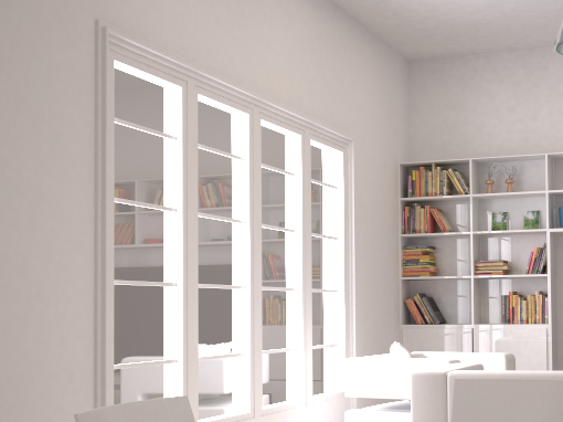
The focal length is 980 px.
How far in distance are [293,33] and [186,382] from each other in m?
2.70

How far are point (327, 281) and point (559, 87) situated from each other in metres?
3.00

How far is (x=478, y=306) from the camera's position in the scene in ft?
28.2

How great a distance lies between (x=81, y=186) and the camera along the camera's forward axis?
4.57m

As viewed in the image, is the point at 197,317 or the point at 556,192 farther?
the point at 556,192

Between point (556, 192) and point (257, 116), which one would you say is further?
point (556, 192)

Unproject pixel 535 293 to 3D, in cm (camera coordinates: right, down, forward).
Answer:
(220, 71, 829)

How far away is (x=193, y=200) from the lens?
5.49 meters

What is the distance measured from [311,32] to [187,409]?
4909 mm

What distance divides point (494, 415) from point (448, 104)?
20.9ft

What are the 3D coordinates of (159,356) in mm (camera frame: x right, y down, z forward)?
(-638, 763, 5175)

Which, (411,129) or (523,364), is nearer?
(523,364)

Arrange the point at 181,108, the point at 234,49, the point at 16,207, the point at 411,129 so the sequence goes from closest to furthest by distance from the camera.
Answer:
the point at 16,207
the point at 181,108
the point at 234,49
the point at 411,129

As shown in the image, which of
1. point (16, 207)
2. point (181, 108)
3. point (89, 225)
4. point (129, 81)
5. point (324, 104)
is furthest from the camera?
point (324, 104)

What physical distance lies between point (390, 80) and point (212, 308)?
374 centimetres

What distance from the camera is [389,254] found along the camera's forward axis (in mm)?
8495

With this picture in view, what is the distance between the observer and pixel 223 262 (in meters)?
5.87

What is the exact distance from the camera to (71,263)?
447cm

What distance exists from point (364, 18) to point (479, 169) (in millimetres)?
1834

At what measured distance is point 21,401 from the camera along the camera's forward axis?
4.12 metres

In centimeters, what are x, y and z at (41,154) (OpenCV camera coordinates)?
(-103, -24, 433)

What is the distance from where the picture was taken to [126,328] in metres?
4.92

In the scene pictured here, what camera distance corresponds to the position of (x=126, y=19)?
4.98m
